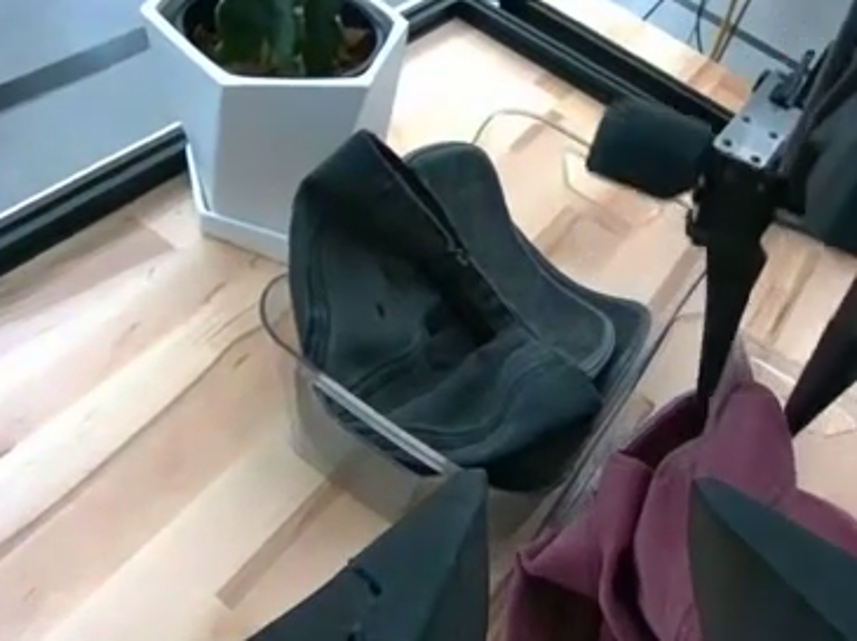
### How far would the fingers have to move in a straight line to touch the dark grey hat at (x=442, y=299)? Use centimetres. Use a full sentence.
Distance from the claw tips to the dark grey hat at (x=442, y=299) is estimated at 36.3 centimetres.

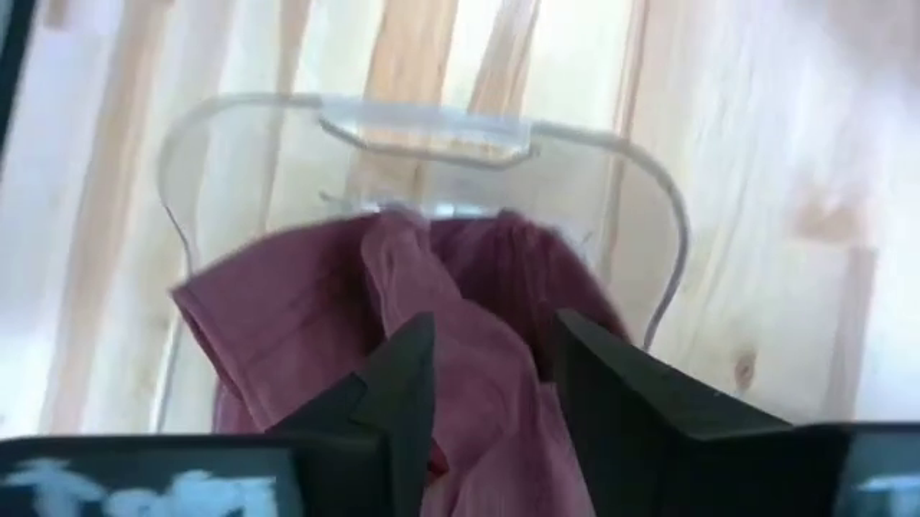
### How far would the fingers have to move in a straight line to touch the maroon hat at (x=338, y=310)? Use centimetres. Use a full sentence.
Distance from the claw tips to the maroon hat at (x=338, y=310) is estimated at 9.9 centimetres.

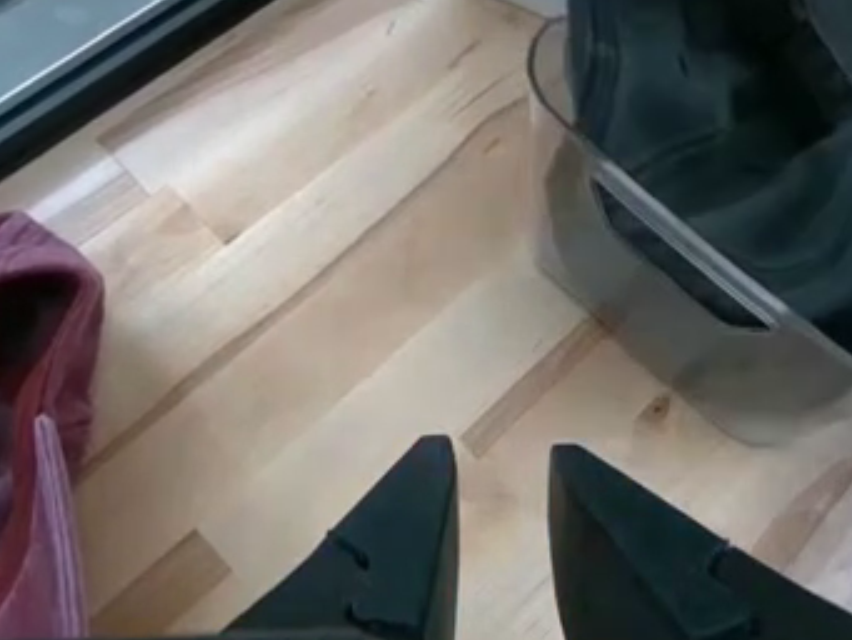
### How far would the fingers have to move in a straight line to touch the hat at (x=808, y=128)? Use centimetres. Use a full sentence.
Distance from the claw tips to the hat at (x=808, y=128) is estimated at 28.4 centimetres.

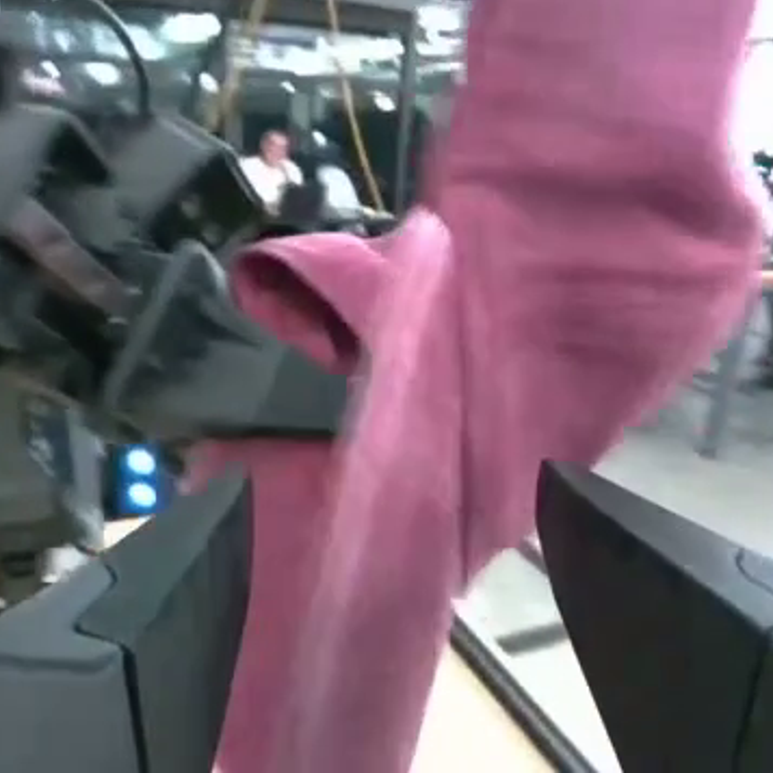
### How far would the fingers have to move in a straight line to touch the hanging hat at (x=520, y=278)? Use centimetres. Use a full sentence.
Distance from the claw tips to the hanging hat at (x=520, y=278) is estimated at 7.2 centimetres.

